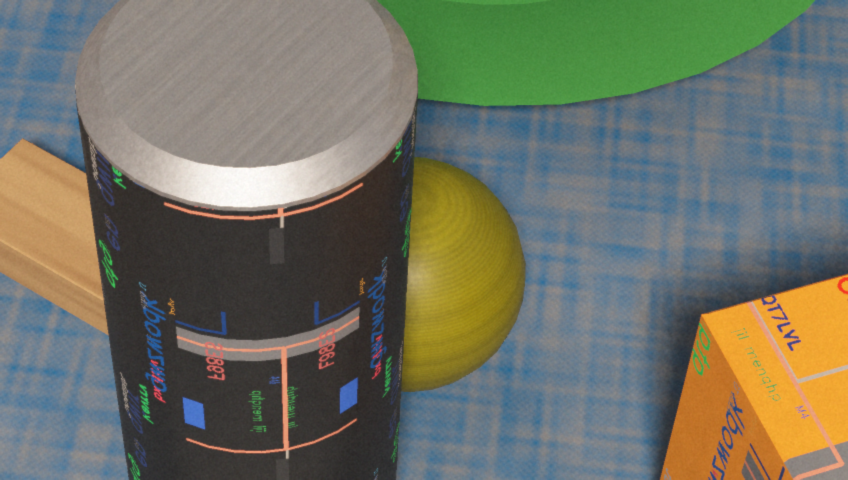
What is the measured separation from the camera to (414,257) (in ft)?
1.292

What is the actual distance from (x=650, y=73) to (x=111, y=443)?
0.156 metres

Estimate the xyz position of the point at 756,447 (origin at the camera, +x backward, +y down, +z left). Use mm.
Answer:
(-348, 36, -58)

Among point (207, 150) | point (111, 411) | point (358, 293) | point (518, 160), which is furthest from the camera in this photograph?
point (518, 160)

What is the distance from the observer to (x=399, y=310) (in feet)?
1.119

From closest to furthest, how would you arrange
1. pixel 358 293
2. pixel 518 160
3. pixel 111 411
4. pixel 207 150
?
pixel 207 150 → pixel 358 293 → pixel 111 411 → pixel 518 160

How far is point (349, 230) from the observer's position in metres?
0.305

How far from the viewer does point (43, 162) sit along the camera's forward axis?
0.449 meters

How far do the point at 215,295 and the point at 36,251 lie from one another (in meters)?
0.135

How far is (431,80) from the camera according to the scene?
469 mm

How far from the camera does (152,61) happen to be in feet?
0.996

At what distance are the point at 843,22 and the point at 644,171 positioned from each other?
0.076 metres

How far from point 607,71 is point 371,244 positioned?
0.174 metres

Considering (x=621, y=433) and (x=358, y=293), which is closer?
(x=358, y=293)

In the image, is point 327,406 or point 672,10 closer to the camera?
point 327,406

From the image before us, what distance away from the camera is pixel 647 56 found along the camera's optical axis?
18.82 inches

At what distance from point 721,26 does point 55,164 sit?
16.4 centimetres

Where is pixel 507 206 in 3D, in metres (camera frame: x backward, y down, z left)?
(-0.464, -0.008, -0.020)

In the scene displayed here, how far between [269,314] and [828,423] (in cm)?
10.1

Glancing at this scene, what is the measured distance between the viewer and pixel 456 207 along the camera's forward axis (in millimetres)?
400

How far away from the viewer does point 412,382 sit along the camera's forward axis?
16.03 inches

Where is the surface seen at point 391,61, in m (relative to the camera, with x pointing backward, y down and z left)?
(-0.306, -0.027, 0.005)

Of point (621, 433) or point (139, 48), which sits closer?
point (139, 48)
